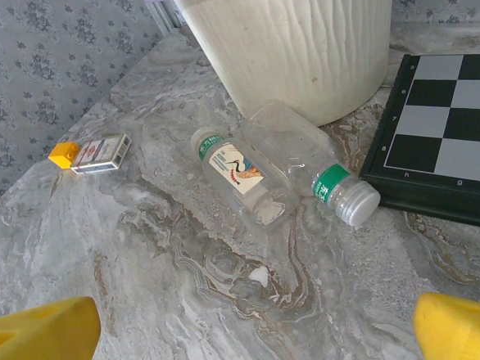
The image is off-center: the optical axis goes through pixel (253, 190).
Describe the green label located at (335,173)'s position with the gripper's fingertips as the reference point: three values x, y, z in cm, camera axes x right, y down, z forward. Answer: 7.4, -5.0, 19.8
